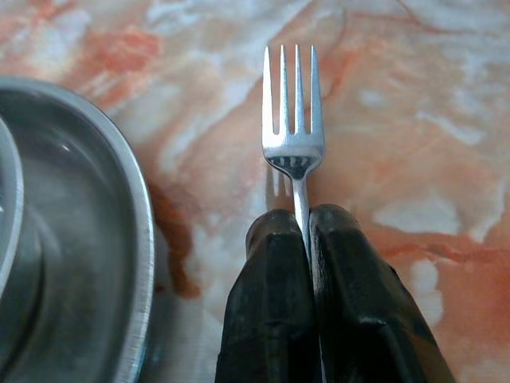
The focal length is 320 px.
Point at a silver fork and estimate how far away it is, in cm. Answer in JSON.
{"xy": [296, 153], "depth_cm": 12.9}
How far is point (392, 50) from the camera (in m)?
0.172
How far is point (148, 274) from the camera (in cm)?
9.8
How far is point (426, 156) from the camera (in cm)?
14.2
